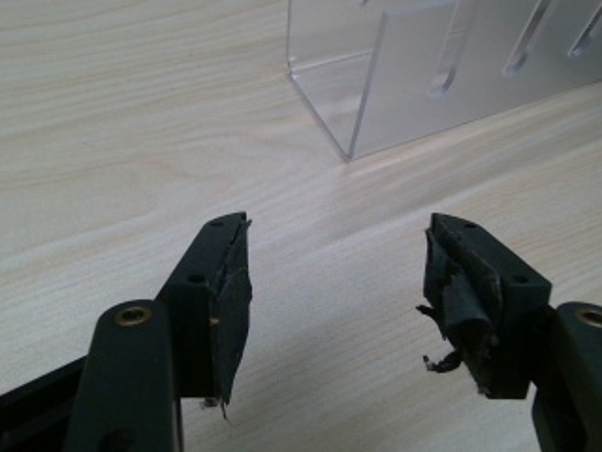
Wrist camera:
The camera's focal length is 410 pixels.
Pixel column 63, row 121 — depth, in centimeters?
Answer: 18.1
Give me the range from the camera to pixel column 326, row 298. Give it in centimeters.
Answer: 14.6
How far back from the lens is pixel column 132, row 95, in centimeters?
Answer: 19.3
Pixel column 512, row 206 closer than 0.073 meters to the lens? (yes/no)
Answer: no
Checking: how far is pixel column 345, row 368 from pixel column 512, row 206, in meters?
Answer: 0.102
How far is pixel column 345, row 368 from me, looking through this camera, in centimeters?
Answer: 13.4
